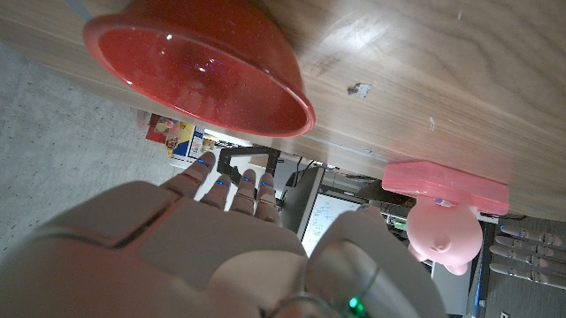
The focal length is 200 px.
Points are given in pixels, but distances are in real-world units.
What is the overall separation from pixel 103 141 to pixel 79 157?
0.094 metres

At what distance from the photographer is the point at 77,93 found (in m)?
0.476

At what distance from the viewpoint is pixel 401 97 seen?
0.189 m

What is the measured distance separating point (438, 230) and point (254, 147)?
55.9cm

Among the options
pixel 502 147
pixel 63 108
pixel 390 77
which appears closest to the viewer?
pixel 390 77

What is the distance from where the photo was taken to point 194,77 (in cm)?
20.0

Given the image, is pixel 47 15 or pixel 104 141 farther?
pixel 104 141

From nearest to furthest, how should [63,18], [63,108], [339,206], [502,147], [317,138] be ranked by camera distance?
[63,18] < [502,147] < [317,138] < [63,108] < [339,206]

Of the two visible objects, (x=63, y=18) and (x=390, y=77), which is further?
(x=63, y=18)

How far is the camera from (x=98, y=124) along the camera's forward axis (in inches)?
22.56

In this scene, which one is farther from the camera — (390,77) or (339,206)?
(339,206)

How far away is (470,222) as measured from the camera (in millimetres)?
349

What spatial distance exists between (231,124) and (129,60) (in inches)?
4.17

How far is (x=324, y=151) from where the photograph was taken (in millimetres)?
501

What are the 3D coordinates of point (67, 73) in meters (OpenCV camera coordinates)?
(-0.418, -0.164, 0.387)

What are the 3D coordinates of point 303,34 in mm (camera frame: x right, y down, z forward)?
(18, -88, 143)

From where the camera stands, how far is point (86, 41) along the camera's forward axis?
0.108 metres

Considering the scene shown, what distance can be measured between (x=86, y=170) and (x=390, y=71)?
77.8 centimetres

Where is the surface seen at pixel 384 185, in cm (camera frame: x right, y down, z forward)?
(23.9, 4.5, 44.7)

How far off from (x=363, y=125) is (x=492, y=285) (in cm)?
244.8

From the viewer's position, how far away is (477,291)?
1757 mm

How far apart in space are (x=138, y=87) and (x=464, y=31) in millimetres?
232

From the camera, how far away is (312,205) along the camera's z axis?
70.1 centimetres
